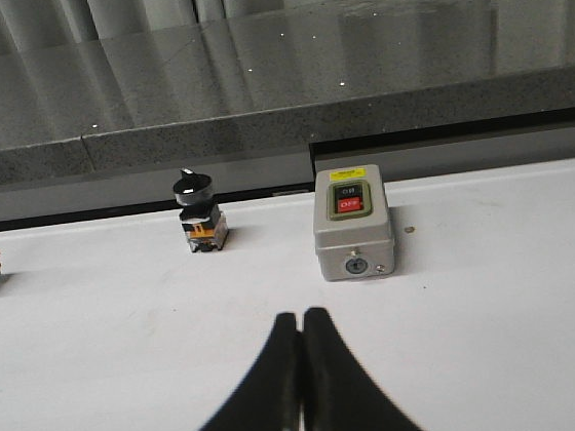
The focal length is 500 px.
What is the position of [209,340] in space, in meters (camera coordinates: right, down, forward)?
(-0.056, 0.090, 0.368)

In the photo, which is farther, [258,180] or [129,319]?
[258,180]

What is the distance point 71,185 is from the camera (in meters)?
0.55

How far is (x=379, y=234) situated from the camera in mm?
366

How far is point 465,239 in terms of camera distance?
410mm

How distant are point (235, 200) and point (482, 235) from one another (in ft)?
0.84

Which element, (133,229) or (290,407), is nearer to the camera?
(290,407)

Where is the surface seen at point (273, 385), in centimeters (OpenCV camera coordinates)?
(-0.2, 2.7, 8.1)

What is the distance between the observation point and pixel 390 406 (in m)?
0.07

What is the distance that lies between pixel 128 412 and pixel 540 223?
339mm

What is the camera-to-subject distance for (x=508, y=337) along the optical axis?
31.7 centimetres

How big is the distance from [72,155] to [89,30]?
0.67 m

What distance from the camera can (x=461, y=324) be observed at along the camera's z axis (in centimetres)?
33.3

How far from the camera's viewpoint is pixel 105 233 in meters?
0.53

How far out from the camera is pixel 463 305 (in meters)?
0.35

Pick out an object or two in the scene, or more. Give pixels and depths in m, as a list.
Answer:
- grey switch box (353, 224): 0.369 m
- black-capped switch (197, 212): 0.444 m

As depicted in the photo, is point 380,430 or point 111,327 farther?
point 111,327

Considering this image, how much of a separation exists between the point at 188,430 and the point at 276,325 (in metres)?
0.24
